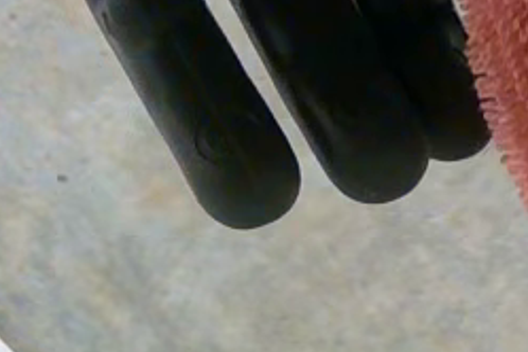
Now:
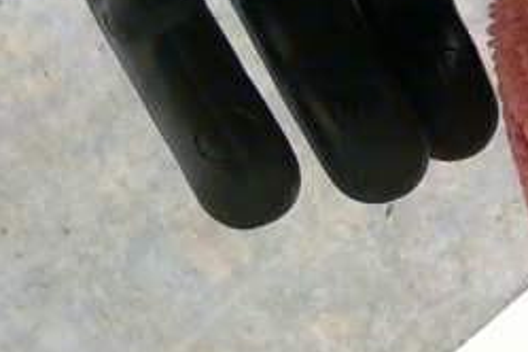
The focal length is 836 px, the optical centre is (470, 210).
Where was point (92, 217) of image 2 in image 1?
[359, 330]
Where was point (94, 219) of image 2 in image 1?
[361, 332]
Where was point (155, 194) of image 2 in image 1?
[404, 312]
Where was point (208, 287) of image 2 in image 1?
out of view
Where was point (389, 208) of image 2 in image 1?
out of view
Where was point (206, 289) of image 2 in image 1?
out of view
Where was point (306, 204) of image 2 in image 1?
[511, 316]
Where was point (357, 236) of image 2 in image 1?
out of view
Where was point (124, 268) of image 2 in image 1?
out of view
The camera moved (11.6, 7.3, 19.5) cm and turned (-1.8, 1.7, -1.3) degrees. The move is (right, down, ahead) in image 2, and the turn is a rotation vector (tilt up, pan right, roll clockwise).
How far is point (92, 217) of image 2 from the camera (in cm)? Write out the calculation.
Match in image 1: (359, 330)
Lens distortion: small
With the camera's turn undone = (359, 330) rotated by (1.8, -1.7, 1.3) degrees = (332, 301)
Parallax in x = 332 - 92 = 240 px
Pixels from centre = 332 - 470 = -138 px
Depth = (focal length * move right - pixels from centre * move ahead) / parallax = (836 * 11.6 - (-138) * 19.5) / 240 = (9697.6 - (-2691)) / 240 = 12388.6 / 240 = 51.6 cm
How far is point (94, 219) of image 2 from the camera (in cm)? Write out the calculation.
Match in image 1: (361, 332)
Lens distortion: small
With the camera's turn undone = (361, 332) rotated by (1.8, -1.7, 1.3) degrees = (334, 303)
Parallax in x = 334 - 94 = 240 px
Pixels from centre = 334 - 470 = -136 px
Depth = (focal length * move right - pixels from centre * move ahead) / parallax = (836 * 11.6 - (-136) * 19.5) / 240 = (9697.6 - (-2652)) / 240 = 12349.6 / 240 = 51.5 cm
